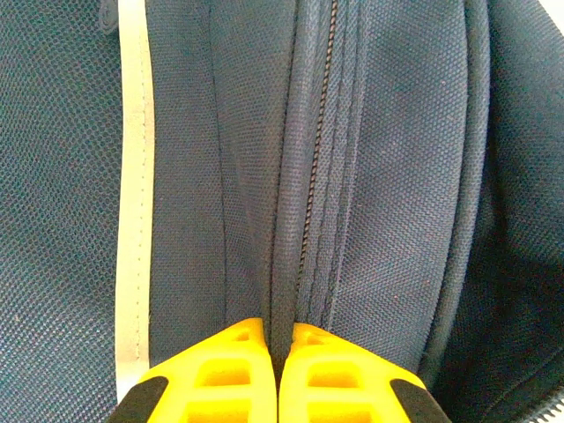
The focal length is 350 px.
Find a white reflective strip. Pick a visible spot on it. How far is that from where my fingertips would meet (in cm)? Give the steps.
Where the fingertips would meet: pixel (279, 341), depth ≈ 9.4 cm
White reflective strip: pixel (137, 160), depth ≈ 11.6 cm
Ahead = object depth − fingertip depth = 11.6 − 9.4 = 2.2 cm
Right of the fingertips ≈ -4.7 cm
Down from the fingertips ≈ -5.2 cm
Straight-line distance = √(ahead² + right² + down²) = √(2.2² + (-4.7)² + (-5.2)²) = 7.3 cm
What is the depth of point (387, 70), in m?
0.09
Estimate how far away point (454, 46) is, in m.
0.09
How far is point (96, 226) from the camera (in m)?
0.12
